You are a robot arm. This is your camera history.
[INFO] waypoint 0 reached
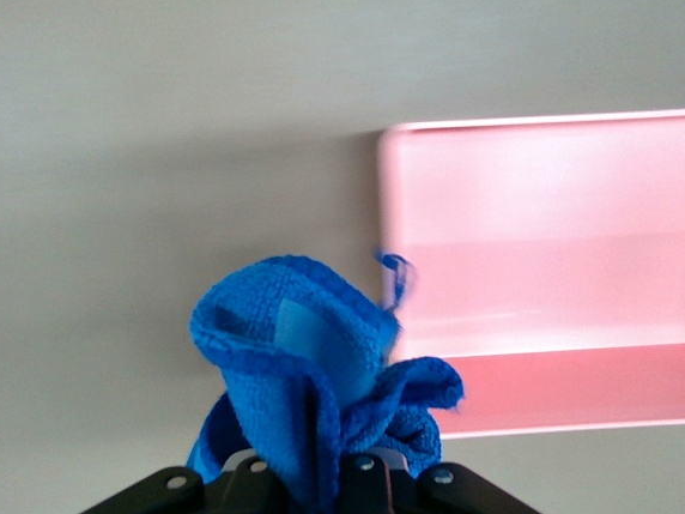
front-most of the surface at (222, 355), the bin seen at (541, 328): The surface at (222, 355).
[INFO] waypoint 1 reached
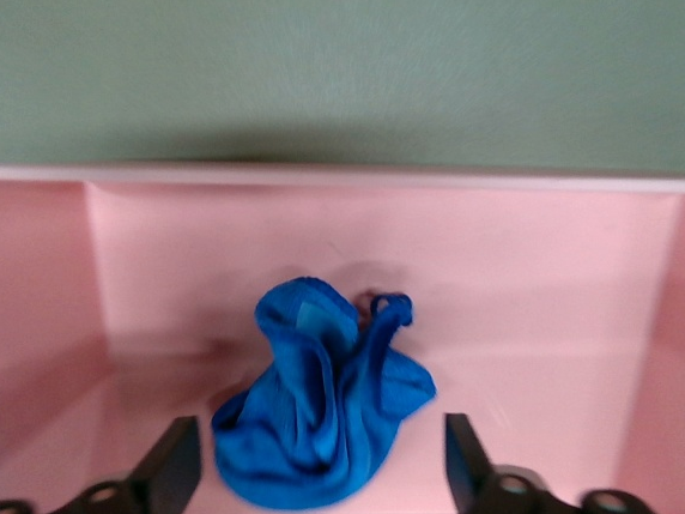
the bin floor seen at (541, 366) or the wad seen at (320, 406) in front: The wad.
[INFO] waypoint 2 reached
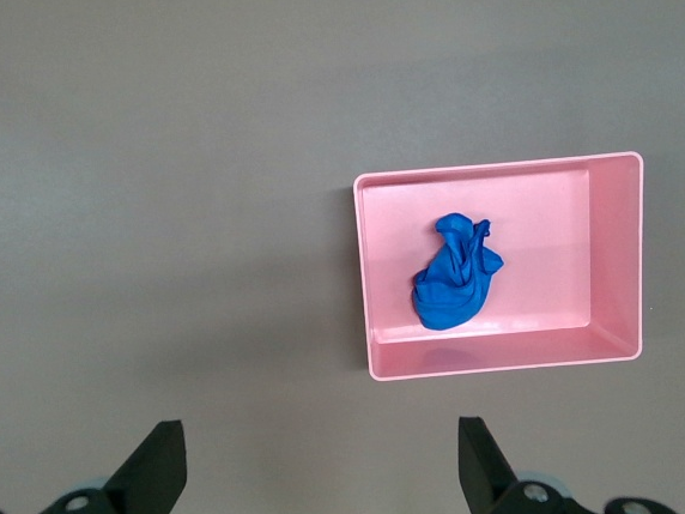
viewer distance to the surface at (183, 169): 61 cm.
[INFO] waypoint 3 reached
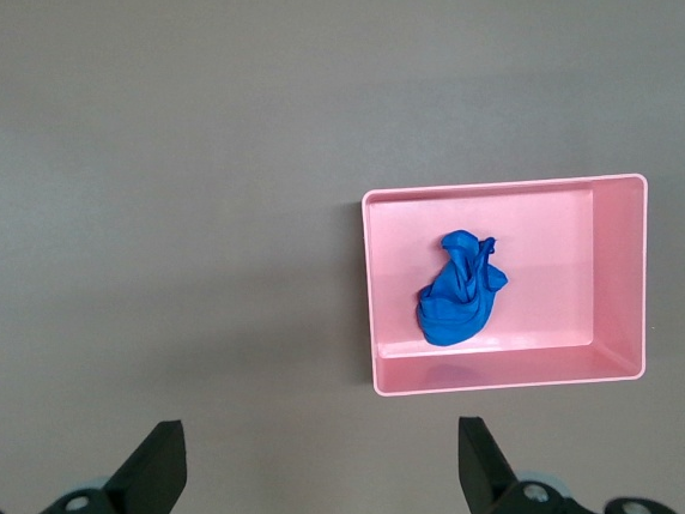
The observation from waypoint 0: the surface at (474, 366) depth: 43 cm.
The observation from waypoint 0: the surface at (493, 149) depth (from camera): 37 cm.
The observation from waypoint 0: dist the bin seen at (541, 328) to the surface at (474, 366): 7 cm.
